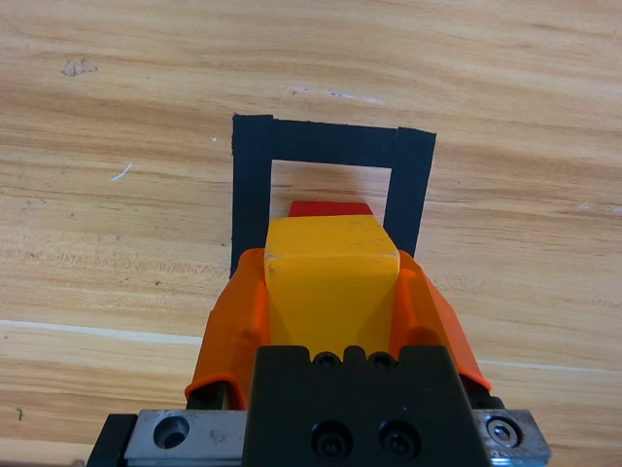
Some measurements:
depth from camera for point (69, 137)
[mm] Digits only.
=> 195
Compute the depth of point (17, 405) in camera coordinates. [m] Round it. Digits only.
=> 0.25
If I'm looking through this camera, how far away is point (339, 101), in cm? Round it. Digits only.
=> 19
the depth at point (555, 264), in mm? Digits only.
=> 213
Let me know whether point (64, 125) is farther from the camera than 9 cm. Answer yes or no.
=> Yes
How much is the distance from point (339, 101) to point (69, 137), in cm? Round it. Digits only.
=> 14
